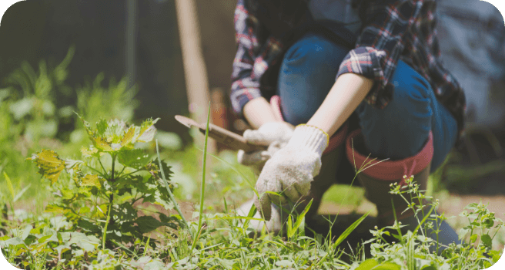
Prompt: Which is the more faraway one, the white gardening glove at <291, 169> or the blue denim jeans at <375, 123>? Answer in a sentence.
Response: Between the white gardening glove at <291, 169> and the blue denim jeans at <375, 123>, the greater distance from the camera belongs to the blue denim jeans.

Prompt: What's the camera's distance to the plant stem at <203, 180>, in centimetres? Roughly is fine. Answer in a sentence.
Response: From where the picture was taken, the plant stem at <203, 180> is about 71 centimetres away.

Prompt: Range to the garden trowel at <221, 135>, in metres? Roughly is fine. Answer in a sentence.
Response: The distance from the camera to the garden trowel at <221, 135> is 0.86 metres.

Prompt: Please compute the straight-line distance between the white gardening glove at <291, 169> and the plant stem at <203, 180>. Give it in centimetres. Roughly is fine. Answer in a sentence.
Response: The 3D distance between the white gardening glove at <291, 169> and the plant stem at <203, 180> comes to 15 centimetres.

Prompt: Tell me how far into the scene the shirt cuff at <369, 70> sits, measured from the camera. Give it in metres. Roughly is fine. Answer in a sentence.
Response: The camera is separated from the shirt cuff at <369, 70> by 0.82 metres.

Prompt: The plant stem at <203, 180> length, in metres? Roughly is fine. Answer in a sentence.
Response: The maximum extent of the plant stem at <203, 180> is roughly 0.23 metres.

